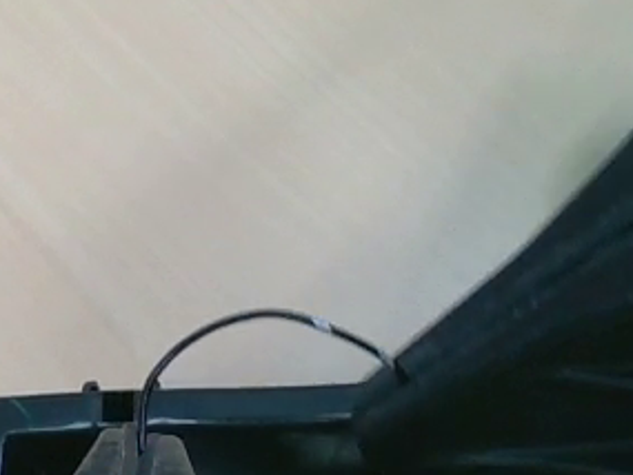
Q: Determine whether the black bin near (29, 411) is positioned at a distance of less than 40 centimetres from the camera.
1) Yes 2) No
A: 1
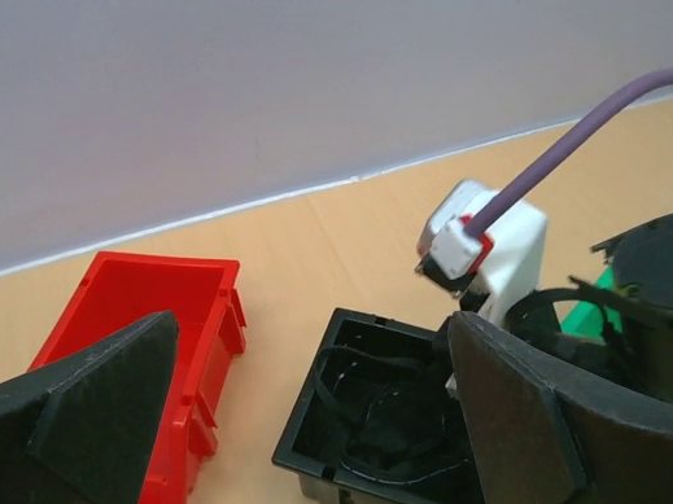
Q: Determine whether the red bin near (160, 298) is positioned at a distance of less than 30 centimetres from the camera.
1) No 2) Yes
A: 1
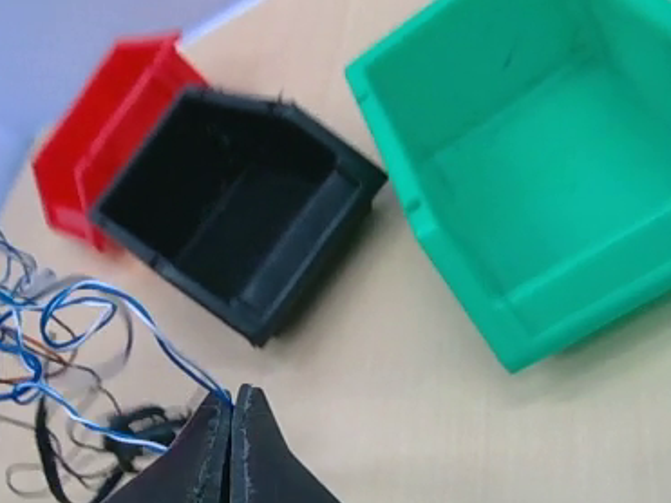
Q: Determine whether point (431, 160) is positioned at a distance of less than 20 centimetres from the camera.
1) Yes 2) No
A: 2
